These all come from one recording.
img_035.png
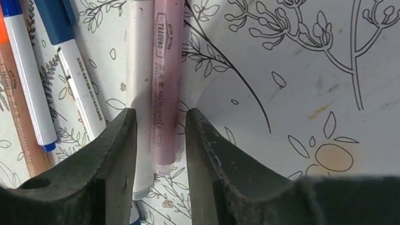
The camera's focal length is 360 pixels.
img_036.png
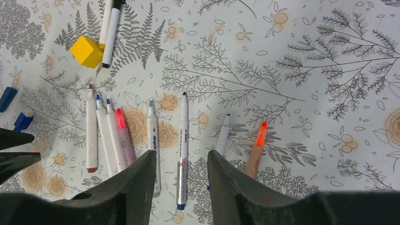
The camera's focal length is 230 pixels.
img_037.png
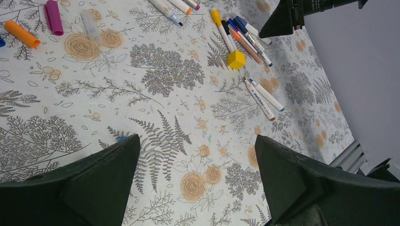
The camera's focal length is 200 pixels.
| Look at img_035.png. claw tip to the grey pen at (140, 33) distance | 0.03 m |
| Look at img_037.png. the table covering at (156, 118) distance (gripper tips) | 0.15 m |
